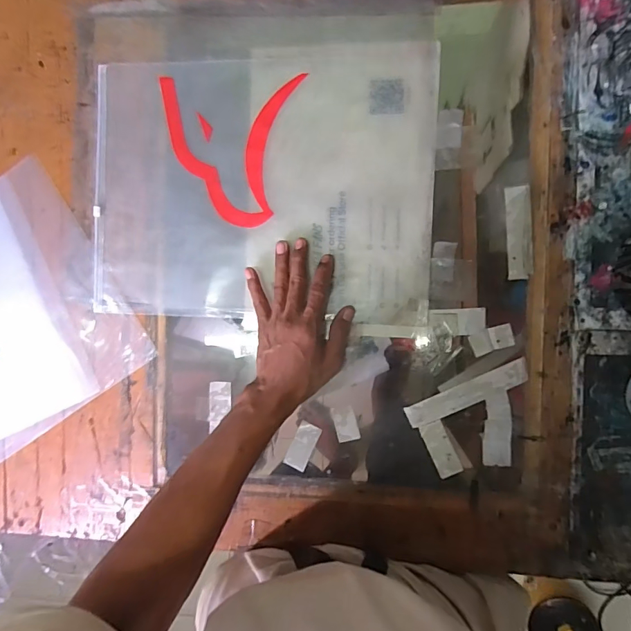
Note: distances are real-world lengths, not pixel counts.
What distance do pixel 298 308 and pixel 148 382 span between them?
8.64 inches

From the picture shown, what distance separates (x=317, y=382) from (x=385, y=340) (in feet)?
2.03

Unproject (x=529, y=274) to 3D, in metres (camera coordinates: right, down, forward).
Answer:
(0.233, -0.045, 0.456)

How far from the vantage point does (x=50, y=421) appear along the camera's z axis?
1.737 feet

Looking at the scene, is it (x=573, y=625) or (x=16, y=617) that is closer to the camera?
(x=16, y=617)

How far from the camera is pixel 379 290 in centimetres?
47.9

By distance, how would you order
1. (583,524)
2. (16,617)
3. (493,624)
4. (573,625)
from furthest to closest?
(573,625)
(583,524)
(493,624)
(16,617)

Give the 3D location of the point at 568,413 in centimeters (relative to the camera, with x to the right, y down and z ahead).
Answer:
(27.2, 10.5, 45.2)

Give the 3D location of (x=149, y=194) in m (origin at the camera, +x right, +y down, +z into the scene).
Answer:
(-0.199, -0.144, 0.503)

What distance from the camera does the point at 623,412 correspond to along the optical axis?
442 millimetres

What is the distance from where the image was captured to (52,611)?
0.28m

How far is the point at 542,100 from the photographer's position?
44.4cm

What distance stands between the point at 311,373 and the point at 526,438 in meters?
0.25

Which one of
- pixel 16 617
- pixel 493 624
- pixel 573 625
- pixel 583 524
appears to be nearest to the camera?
pixel 16 617

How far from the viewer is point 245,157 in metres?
0.49

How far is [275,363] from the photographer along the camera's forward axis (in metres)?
0.45

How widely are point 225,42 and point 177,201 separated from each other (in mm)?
192

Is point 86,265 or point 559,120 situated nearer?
point 559,120

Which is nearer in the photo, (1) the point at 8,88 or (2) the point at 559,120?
(2) the point at 559,120

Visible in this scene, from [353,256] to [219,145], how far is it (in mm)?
205

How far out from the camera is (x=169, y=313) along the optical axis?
1.699 feet

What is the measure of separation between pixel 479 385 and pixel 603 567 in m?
0.23

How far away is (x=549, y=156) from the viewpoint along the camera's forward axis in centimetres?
44.8
